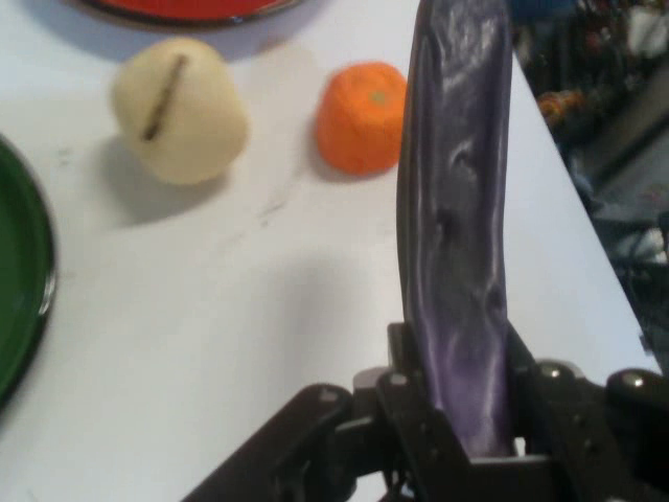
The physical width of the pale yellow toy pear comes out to 0.064 m.
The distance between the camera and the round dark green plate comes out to 0.333 m.
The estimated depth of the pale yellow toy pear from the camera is 0.315 m.
